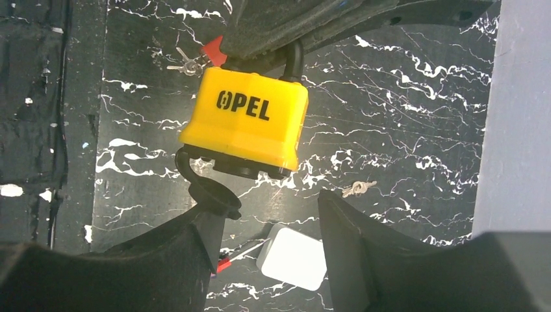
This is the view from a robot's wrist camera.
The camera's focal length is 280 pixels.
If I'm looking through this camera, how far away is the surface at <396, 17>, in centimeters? That's 13.3 cm.
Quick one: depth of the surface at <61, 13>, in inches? Close to 11.2 in.
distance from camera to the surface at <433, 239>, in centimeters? It's roughly 55.4 cm from the lens.
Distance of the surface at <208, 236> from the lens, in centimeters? The depth is 10.8 cm.
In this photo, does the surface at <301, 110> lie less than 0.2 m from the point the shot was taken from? Yes.
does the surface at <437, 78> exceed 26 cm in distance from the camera Yes.
